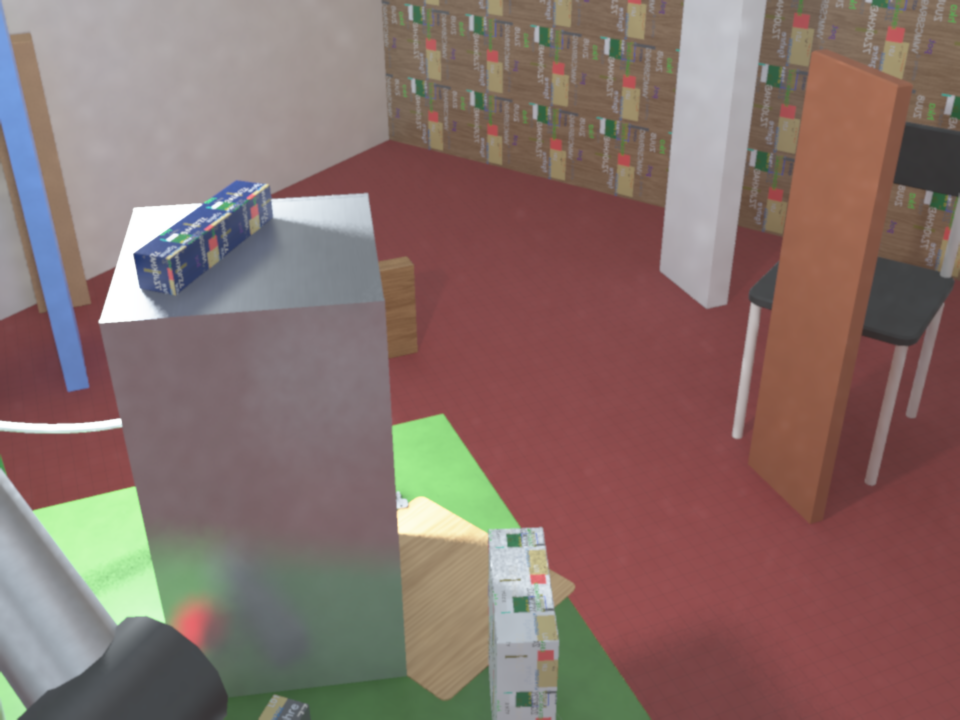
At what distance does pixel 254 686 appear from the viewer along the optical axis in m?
1.237

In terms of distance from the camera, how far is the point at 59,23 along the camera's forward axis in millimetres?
3525

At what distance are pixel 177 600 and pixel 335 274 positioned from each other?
1.316 ft

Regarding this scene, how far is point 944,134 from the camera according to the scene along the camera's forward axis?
9.025ft

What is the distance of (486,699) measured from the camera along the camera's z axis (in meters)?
1.238

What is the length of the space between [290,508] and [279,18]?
361.5cm

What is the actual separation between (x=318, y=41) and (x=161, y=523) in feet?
12.442

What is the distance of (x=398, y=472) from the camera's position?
1602 millimetres

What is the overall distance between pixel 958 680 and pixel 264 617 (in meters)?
1.734

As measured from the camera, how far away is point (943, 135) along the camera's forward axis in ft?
9.033

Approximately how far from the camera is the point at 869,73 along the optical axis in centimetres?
221.3

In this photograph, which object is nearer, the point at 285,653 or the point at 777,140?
the point at 285,653

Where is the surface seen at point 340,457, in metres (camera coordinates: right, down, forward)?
(-0.141, 0.099, 1.088)

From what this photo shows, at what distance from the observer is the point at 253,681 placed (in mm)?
1233

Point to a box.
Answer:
[202, 237]

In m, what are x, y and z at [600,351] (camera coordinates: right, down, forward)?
(0.389, -0.027, 3.470)

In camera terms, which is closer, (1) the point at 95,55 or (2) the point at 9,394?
(2) the point at 9,394

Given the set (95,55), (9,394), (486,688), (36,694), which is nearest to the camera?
(36,694)
